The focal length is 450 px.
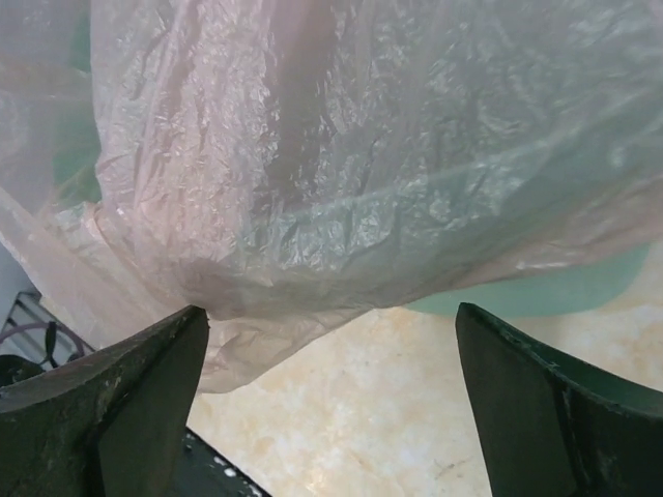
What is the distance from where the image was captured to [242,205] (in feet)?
0.339

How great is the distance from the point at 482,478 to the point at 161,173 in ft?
0.934

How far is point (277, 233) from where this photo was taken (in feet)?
0.343

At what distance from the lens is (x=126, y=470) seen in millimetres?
94

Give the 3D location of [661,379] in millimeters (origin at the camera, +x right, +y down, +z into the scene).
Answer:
(193, 77, 253)

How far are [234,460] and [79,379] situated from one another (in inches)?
14.02

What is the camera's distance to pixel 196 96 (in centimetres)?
9.8

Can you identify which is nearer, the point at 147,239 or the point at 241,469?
the point at 147,239

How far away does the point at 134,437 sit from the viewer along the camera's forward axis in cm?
9.8

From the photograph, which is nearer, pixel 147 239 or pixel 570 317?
pixel 147 239

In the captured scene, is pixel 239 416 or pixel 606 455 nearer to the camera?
pixel 606 455

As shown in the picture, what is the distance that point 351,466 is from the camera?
0.339 meters

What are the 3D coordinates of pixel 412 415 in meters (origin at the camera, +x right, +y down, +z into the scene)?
(0.060, 0.123, 0.325)

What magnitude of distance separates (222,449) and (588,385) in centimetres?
39.3

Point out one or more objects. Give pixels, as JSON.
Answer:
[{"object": "bag", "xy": [370, 155]}]

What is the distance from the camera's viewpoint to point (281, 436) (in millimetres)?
380

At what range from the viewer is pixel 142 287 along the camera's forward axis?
0.130 metres

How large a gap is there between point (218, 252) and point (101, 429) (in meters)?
0.044
